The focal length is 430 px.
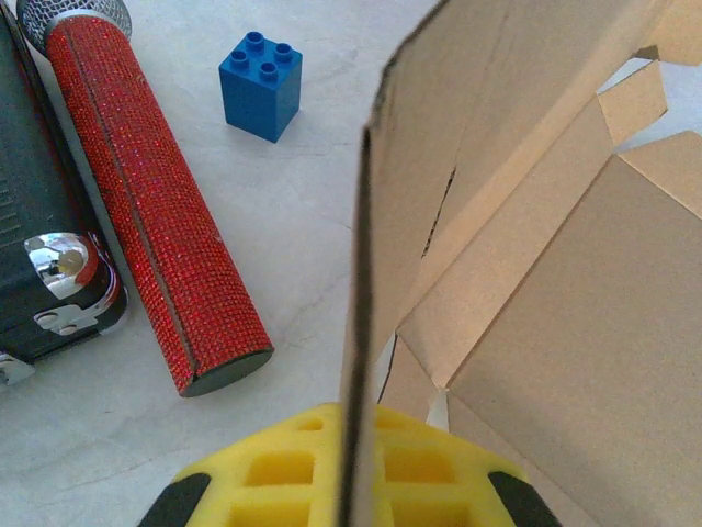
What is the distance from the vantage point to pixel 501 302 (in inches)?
8.20

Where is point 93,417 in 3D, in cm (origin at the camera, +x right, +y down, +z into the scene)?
(-10.0, 6.1, 17.0)

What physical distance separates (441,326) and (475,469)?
0.428ft

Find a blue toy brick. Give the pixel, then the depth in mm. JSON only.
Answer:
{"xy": [259, 82], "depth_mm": 211}

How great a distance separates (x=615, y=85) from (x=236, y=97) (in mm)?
225

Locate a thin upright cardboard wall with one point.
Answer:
[378, 220]

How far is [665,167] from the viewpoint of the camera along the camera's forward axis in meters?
0.268

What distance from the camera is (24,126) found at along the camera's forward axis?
0.151 metres

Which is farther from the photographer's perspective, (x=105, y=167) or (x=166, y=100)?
(x=166, y=100)

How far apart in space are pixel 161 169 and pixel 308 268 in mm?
79

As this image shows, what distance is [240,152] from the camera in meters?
0.238

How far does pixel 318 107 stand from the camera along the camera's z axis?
0.261m

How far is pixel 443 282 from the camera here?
7.64 inches

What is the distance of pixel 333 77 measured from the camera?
27.4cm

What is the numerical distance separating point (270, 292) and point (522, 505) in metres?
0.160

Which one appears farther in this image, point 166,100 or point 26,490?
point 166,100

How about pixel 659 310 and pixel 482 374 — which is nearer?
pixel 482 374

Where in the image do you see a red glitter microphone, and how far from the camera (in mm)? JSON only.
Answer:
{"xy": [163, 220], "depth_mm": 170}

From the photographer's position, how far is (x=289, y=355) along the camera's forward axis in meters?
0.192

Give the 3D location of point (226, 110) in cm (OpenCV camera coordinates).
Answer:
(-6.5, -8.5, 23.6)
